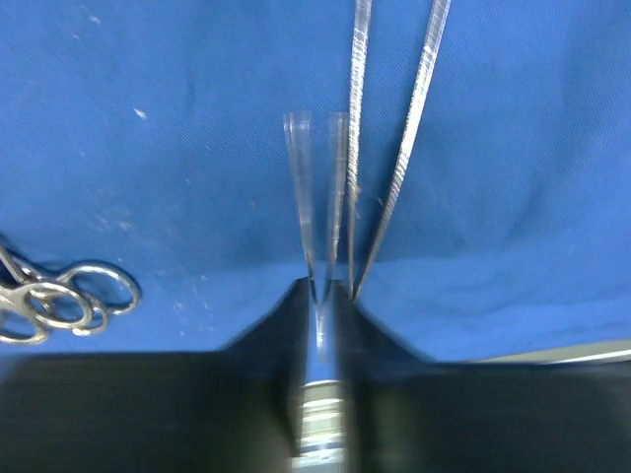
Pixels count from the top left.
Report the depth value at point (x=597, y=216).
145 millimeters

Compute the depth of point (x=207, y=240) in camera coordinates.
144 millimeters

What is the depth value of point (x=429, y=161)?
127 millimeters

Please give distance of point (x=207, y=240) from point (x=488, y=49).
110 millimeters

